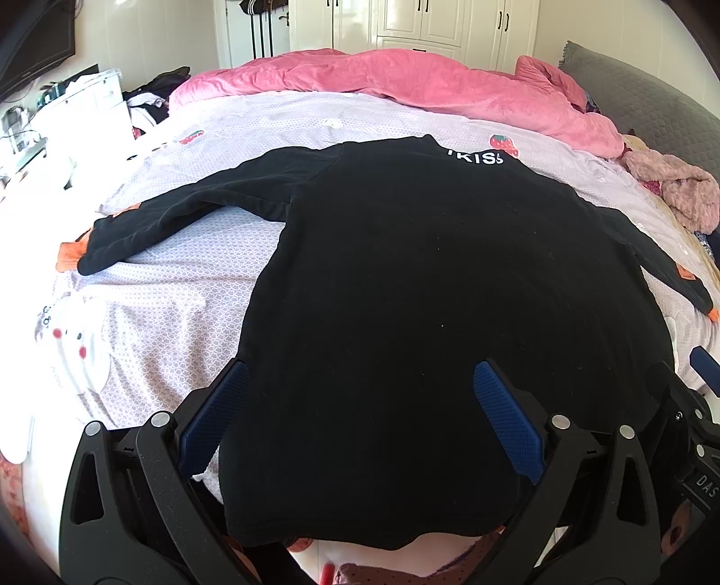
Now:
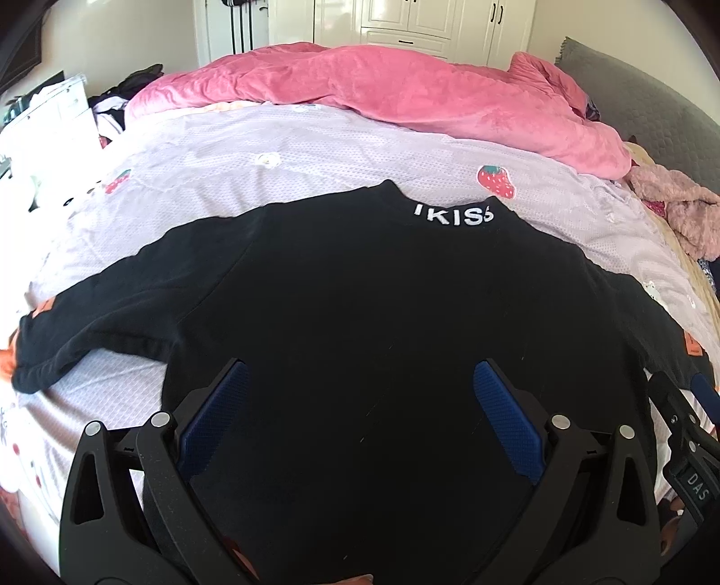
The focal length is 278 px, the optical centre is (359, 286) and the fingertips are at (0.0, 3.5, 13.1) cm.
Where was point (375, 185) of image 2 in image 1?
[419, 137]
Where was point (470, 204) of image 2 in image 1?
[485, 151]
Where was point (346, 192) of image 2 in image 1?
[399, 138]
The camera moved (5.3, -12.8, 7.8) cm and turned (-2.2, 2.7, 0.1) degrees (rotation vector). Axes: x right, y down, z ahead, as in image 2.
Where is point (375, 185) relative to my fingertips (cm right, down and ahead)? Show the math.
In image 1: (419, 137)
Lens distortion: too large to triangulate
Estimated depth ≈ 27.7 cm
Right of the camera ≈ 1.7 cm
Down from the camera ≈ -10.6 cm
Offset = (right, down, depth) - fingertips = (1.7, -10.6, 27.7) - (0.0, 3.5, 13.1) = (1.7, -14.1, 14.6) cm
Between the fingers? no
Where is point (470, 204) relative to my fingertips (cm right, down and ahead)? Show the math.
In image 1: (485, 151)
Lens distortion: too large to triangulate
Estimated depth ≈ 27.2 cm
Right of the camera ≈ 11.8 cm
Down from the camera ≈ -8.8 cm
Offset = (right, down, depth) - fingertips = (11.8, -8.8, 27.2) - (0.0, 3.5, 13.1) = (11.8, -12.3, 14.1) cm
Between the fingers? no
